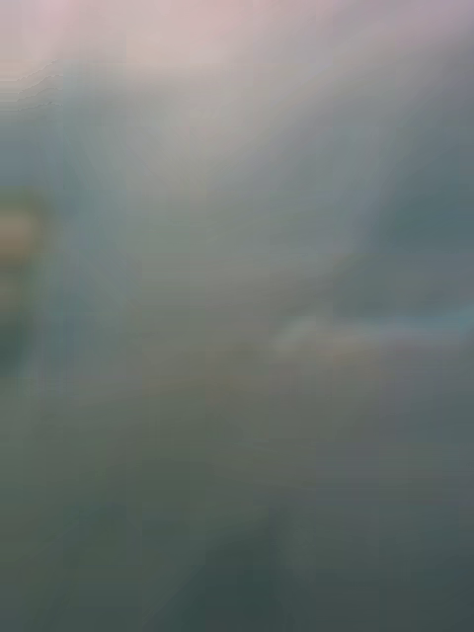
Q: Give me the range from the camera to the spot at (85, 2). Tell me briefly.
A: 270 millimeters or so.
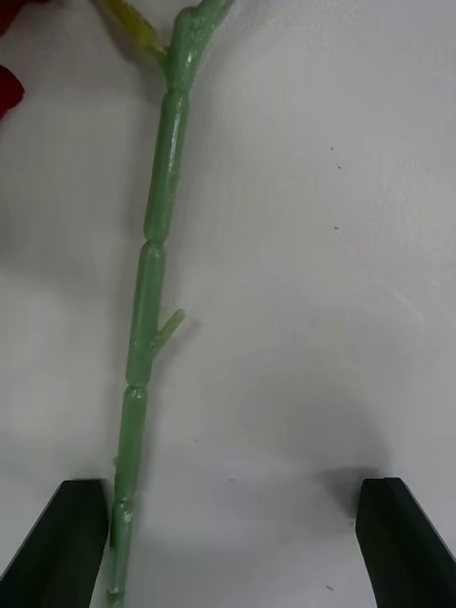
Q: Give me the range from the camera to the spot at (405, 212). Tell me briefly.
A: 82 millimeters or so.
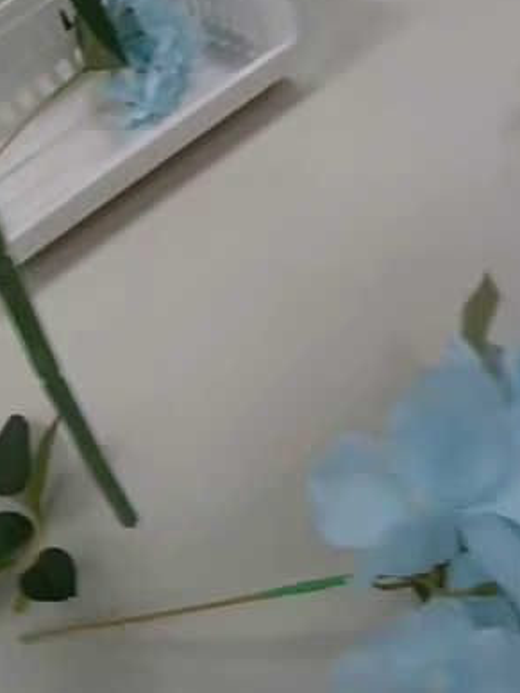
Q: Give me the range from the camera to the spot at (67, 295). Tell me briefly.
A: 517 millimeters or so.
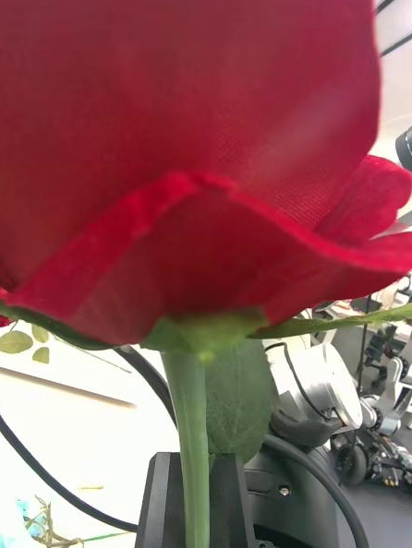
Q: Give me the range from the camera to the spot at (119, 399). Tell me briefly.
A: 664 millimeters or so.
